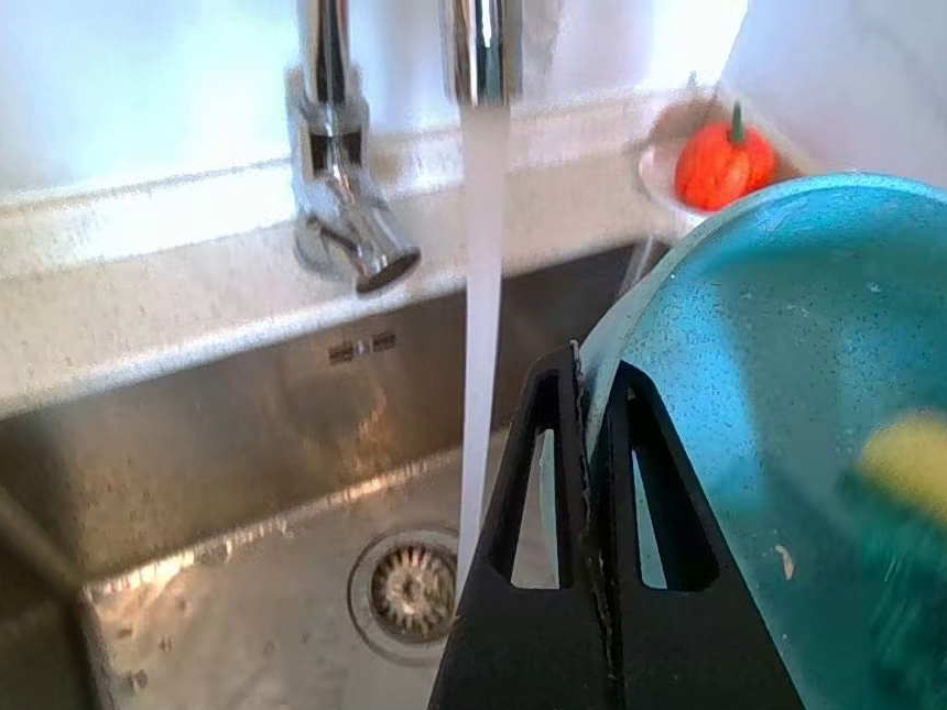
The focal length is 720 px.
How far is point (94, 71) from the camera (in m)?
0.367
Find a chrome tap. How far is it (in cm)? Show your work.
Pixel: (350, 235)
Edge pixels: (301, 60), (370, 291)
Apparent span = √((370 - 301)² + (291 - 60)²) = 241 px
Real span ≈ 11.8 cm
Depth = focal length · real span / apparent span = 720 · 11.8 / 241 = 35.3 cm
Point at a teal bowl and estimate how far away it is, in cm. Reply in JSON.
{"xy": [849, 304], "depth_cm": 16.3}
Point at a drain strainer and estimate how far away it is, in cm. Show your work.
Pixel: (404, 568)
Edge pixels: (401, 530), (401, 662)
Apparent span = 662 - 530 = 132 px
Real span ≈ 10.7 cm
Depth = focal length · real span / apparent span = 720 · 10.7 / 132 = 58.4 cm
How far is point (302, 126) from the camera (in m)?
0.377
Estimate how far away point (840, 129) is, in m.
0.510
